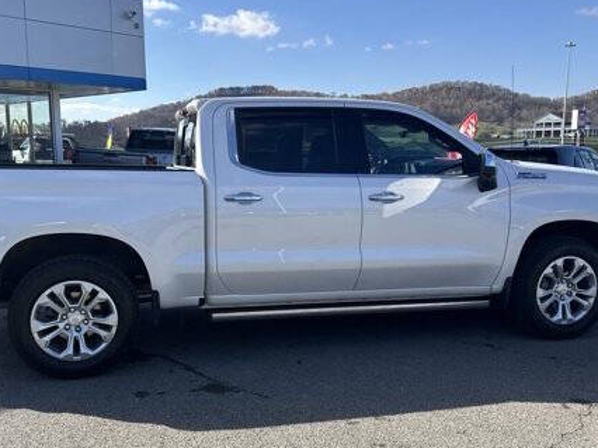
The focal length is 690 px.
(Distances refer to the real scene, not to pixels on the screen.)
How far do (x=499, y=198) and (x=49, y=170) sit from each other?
3470 millimetres

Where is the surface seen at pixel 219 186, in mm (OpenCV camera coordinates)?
(-585, -278, 5039)

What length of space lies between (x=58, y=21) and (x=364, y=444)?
17.3m

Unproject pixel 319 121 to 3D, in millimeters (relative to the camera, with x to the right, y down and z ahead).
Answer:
(156, -805, 5480)

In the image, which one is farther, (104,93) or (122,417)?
(104,93)

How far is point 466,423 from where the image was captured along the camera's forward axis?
13.6 feet

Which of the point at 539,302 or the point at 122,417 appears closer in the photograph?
the point at 122,417

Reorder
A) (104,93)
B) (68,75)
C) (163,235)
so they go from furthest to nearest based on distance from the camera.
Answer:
(104,93), (68,75), (163,235)

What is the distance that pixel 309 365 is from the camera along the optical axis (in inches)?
202

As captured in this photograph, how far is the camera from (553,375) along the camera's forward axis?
16.5ft

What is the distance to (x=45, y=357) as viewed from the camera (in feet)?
15.3

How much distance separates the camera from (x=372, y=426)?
4.08m

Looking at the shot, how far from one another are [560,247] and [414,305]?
1.33 m

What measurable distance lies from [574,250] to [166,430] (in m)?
3.71

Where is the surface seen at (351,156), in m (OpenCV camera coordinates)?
(0.41, -0.53, 5.46)

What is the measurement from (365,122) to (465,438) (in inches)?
104

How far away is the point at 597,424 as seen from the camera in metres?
4.16

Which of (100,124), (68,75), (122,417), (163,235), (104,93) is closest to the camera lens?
(122,417)

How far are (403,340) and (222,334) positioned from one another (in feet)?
5.09

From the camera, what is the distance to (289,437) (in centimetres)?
390

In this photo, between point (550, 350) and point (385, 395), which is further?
point (550, 350)

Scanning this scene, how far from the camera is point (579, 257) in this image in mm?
5851

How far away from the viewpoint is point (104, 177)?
15.6ft
